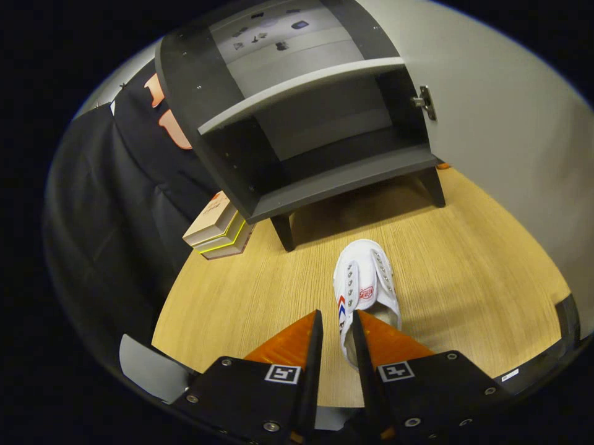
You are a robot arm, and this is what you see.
(1) Determine whether the point at (203, 277) is located at a distance greater than 70 cm from the camera. (yes/no)
Solution: no
(2) From this vantage point, how far off is the metal hinge at (424, 102)?
Solution: 17.8 cm
(3) Would you say the table at (231, 303) or the shoe cabinet at (281, 112) is farther from the camera?
Solution: the shoe cabinet
(4) I'd like the distance from the camera to the point at (292, 121).
Solution: 49.0 cm
(5) How far into the scene is the point at (194, 272), counting from the camera?
Solution: 54.6 cm
(6) closest to cam between the point at (373, 139) and the point at (211, 194)?
Solution: the point at (373, 139)
(7) Which of these is closer to the viewer: the point at (278, 227) or the point at (239, 193)?
Solution: the point at (239, 193)
